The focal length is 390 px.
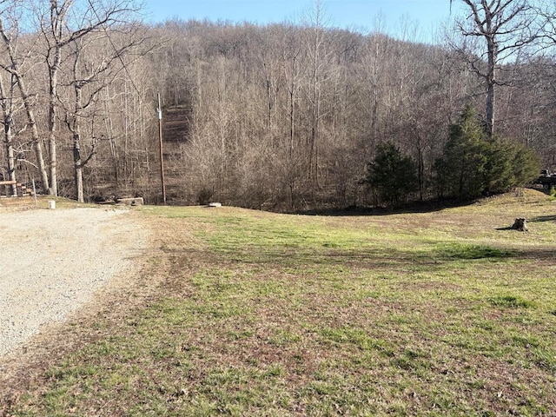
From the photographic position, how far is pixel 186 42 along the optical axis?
208 ft

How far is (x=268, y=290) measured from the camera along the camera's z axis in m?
5.51

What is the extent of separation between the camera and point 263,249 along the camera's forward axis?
8.21 metres

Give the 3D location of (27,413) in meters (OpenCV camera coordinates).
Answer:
(-1.85, 1.51, 2.85)

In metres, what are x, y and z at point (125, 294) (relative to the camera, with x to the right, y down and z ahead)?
(-2.13, 1.21, 5.41)

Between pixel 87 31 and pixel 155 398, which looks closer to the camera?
pixel 155 398

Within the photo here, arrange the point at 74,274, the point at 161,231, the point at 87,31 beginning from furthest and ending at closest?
the point at 87,31 > the point at 161,231 > the point at 74,274

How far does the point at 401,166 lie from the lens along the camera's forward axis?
22078 mm

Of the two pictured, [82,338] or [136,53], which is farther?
[136,53]

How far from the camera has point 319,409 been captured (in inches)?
111

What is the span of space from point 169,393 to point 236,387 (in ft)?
1.71

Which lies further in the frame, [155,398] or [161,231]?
[161,231]

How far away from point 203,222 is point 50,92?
11484 millimetres

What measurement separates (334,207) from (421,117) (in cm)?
778

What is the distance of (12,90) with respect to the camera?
746 inches

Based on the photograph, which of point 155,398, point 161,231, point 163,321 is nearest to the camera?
point 155,398

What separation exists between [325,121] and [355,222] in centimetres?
2407

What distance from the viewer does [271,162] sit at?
25.6 m

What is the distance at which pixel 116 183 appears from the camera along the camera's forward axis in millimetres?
33812

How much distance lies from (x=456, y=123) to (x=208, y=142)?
15.3 meters

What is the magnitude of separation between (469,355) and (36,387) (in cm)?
376

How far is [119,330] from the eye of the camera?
4258 millimetres

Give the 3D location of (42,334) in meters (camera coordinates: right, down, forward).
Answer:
(-2.56, 1.37, 4.21)
